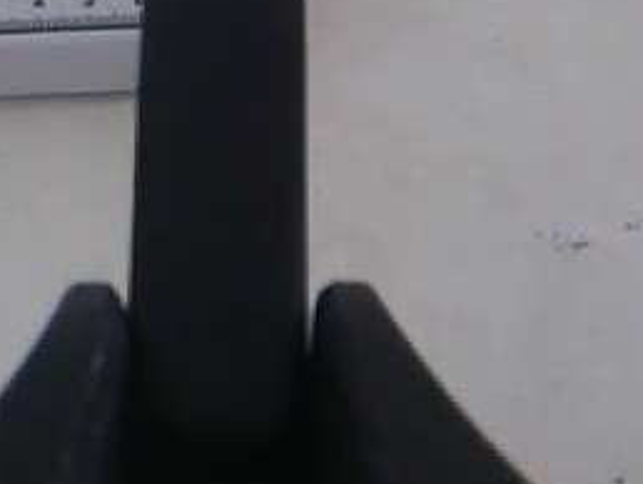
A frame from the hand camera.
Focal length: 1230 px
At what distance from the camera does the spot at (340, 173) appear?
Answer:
About 26.6 cm.
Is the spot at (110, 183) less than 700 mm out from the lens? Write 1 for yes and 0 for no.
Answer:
1
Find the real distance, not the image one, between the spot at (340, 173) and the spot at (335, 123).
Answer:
Around 1.1 cm, point to point.
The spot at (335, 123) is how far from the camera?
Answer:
26.8 cm, roughly.
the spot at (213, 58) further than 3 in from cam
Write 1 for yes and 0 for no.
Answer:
1
